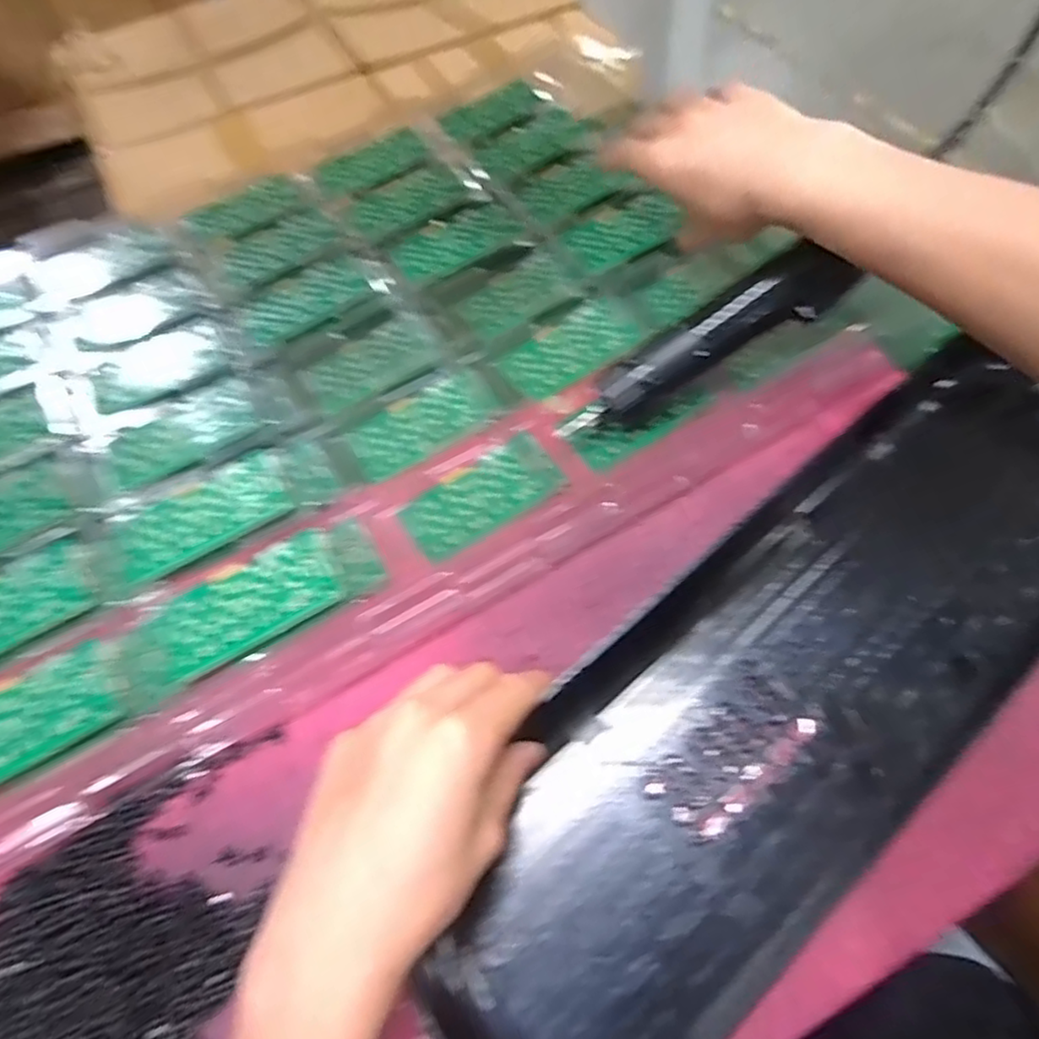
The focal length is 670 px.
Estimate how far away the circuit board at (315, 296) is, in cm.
48.3
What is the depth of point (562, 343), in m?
0.453
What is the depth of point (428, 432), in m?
0.428
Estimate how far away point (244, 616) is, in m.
0.351
